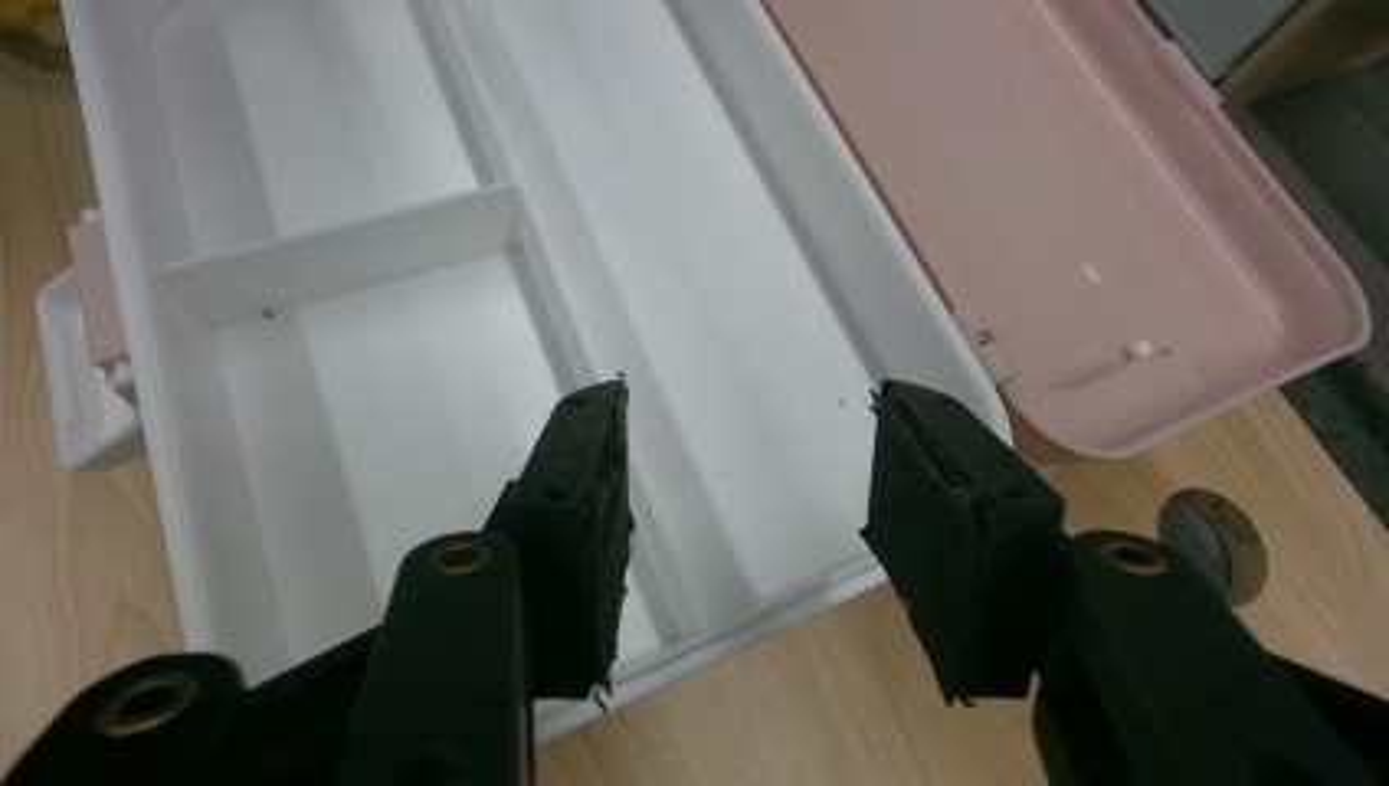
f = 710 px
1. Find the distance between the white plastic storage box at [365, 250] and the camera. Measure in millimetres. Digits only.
158
